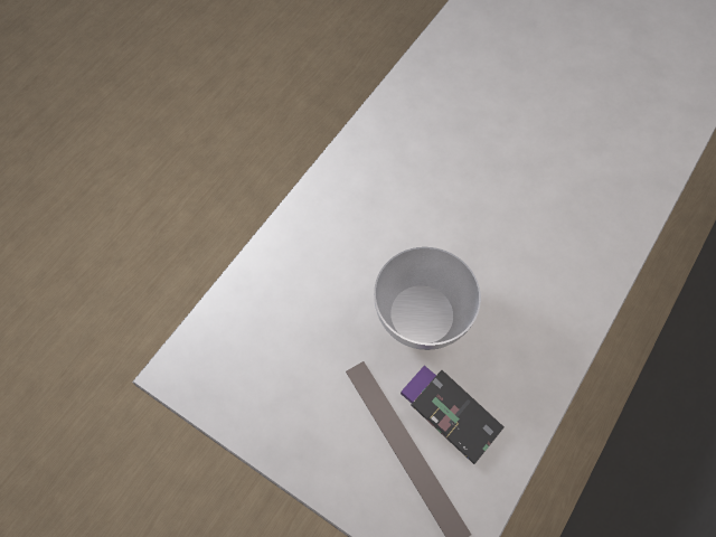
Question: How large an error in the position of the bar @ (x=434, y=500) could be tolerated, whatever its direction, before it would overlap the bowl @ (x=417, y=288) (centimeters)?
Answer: 6.2

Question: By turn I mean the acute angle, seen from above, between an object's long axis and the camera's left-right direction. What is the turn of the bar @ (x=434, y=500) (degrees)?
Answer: 59

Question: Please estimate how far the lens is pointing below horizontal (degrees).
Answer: 64

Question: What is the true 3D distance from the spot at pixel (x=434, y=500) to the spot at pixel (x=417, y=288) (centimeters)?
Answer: 33.6

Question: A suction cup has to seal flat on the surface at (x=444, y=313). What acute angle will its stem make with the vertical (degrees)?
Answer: 0

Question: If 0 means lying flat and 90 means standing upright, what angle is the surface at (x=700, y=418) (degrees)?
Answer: 90

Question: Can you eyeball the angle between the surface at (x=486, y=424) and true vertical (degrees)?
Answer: 81

